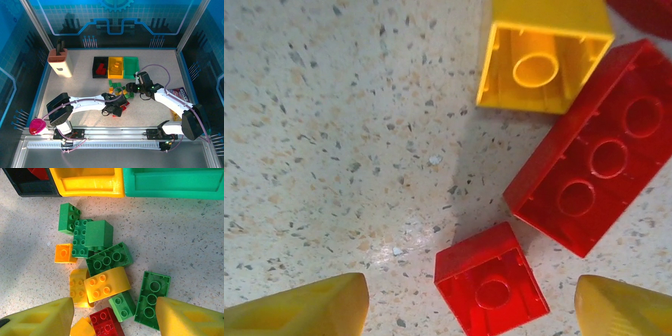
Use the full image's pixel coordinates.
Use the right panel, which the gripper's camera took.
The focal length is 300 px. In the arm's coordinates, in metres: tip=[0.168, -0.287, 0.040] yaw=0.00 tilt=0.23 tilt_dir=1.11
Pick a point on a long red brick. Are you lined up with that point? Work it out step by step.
Long red brick: at (607, 148)
Going straight down, the gripper lands at: (466, 267)
Gap right in the image ≈ 0.046 m
Gap up in the image ≈ 0.043 m
Image right, in the arm's axes = (cos(yaw), sin(yaw)) = (cos(0.00), sin(0.00)) = (1.000, 0.000)
Image up, in the arm's axes = (-sin(yaw), cos(yaw)) = (0.000, 1.000)
Move = gap right × image right + gap up × image up = 0.046 × (1.000, 0.000) + 0.043 × (0.000, 1.000) = (0.046, 0.043) m
Goal = tip + move = (0.168, -0.287) + (0.046, 0.043) = (0.214, -0.244) m
Distance to move = √(0.046² + 0.043²) = 0.063 m
Lined up (within 0.02 m)? 0.063 ≥ 0.02, so no
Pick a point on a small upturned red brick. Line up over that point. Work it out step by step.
Small upturned red brick: at (490, 282)
Going straight down, the gripper lands at: (466, 267)
Gap right in the image ≈ 0.008 m
Gap up in the image ≈ -0.007 m
Image right, in the arm's axes = (cos(yaw), sin(yaw)) = (cos(0.00), sin(0.00)) = (1.000, 0.000)
Image up, in the arm's axes = (-sin(yaw), cos(yaw)) = (0.000, 1.000)
Move = gap right × image right + gap up × image up = 0.008 × (1.000, 0.000) + (-0.007) × (0.000, 1.000) = (0.008, -0.007) m
Goal = tip + move = (0.168, -0.287) + (0.008, -0.007) = (0.176, -0.294) m
Distance to move = √(0.008² + (-0.007)²) = 0.011 m
Lined up to begin with (within 0.02 m)? 0.011 < 0.02, so yes
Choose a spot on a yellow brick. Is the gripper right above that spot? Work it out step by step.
Yellow brick: at (542, 53)
Going straight down, the gripper lands at: (466, 267)
Gap right in the image ≈ 0.021 m
Gap up in the image ≈ 0.071 m
Image right, in the arm's axes = (cos(yaw), sin(yaw)) = (cos(0.00), sin(0.00)) = (1.000, 0.000)
Image up, in the arm's axes = (-sin(yaw), cos(yaw)) = (0.000, 1.000)
Move = gap right × image right + gap up × image up = 0.021 × (1.000, 0.000) + 0.071 × (0.000, 1.000) = (0.021, 0.071) m
Goal = tip + move = (0.168, -0.287) + (0.021, 0.071) = (0.189, -0.216) m
Distance to move = √(0.021² + 0.071²) = 0.074 m
Lined up (within 0.02 m)? 0.074 ≥ 0.02, so no
